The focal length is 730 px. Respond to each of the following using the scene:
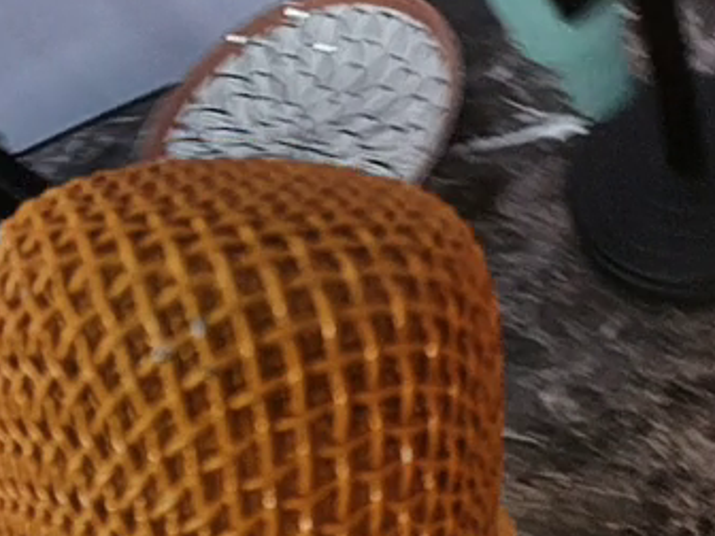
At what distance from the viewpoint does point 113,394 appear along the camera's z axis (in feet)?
0.182

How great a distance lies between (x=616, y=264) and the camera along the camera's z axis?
0.938ft

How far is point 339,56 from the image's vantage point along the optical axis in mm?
429

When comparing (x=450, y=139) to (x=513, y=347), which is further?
(x=450, y=139)

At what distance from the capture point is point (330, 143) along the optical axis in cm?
39.8

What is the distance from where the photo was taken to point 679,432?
0.827 ft

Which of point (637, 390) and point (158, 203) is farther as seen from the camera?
point (637, 390)

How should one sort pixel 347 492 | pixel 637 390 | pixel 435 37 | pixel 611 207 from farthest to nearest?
1. pixel 435 37
2. pixel 611 207
3. pixel 637 390
4. pixel 347 492

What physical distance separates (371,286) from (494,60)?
0.354 metres

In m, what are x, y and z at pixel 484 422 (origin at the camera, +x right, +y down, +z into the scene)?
(0.012, 0.014, 0.068)

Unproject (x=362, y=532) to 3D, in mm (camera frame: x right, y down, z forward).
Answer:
(1, 23, 60)

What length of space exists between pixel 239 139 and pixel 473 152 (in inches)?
5.96

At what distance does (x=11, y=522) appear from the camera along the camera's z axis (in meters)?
0.060

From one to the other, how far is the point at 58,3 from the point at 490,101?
12.73 inches

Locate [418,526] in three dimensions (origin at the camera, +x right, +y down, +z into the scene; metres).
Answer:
(0.006, 0.023, 0.062)

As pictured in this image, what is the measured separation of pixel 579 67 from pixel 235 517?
172 mm

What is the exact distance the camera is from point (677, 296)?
271 millimetres

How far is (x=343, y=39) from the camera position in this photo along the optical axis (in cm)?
42.7

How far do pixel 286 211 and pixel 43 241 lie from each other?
2.2cm

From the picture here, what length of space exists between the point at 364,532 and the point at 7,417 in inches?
1.32

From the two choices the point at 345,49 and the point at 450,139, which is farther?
the point at 345,49

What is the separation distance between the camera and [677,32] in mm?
218

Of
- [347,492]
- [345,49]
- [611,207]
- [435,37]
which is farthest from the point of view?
[345,49]
